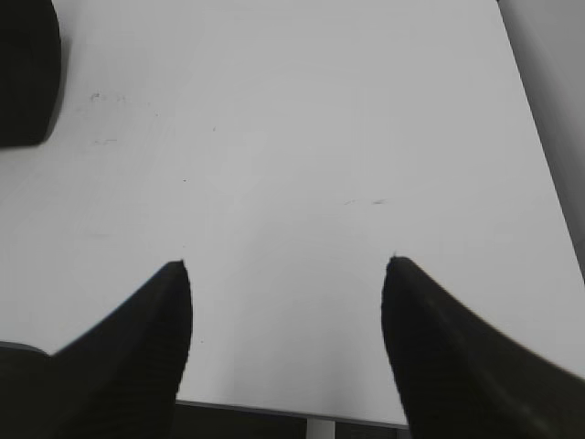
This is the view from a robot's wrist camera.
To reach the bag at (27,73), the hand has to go left.
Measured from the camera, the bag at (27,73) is 331 millimetres away.
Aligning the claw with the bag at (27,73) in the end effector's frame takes 187 millimetres to the left and 22 millimetres up.
